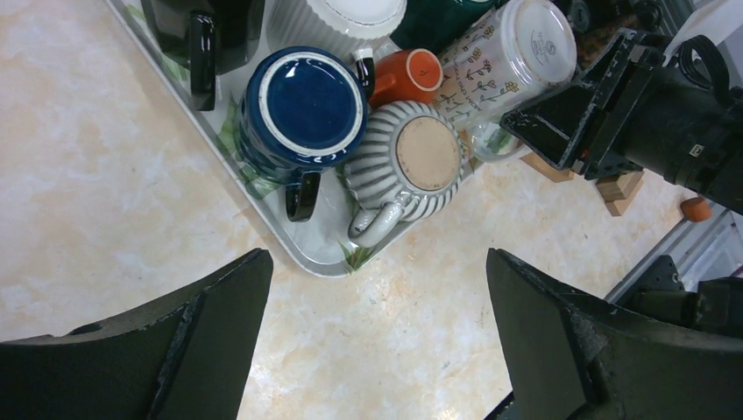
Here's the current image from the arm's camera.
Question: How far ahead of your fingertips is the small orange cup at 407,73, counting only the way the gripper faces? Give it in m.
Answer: Still 0.212 meters.

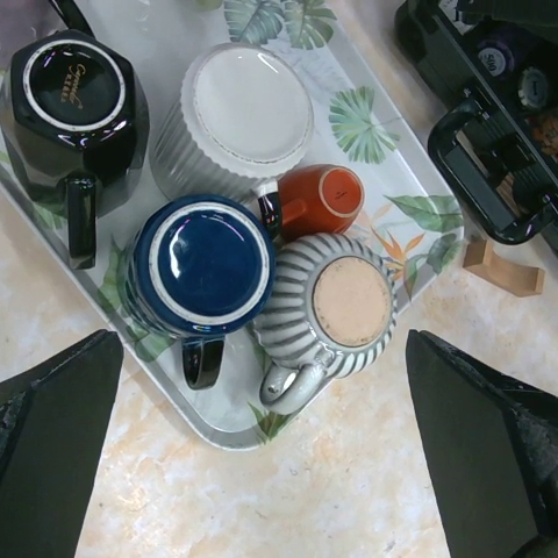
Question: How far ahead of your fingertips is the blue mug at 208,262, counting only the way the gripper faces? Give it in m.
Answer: Still 0.110 meters.

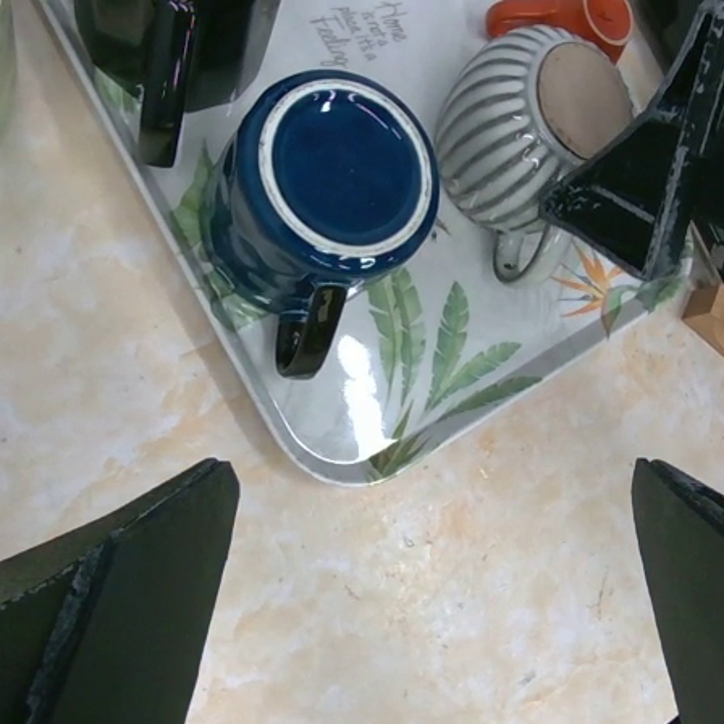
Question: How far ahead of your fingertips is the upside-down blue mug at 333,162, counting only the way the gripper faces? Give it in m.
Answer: Still 0.159 meters.

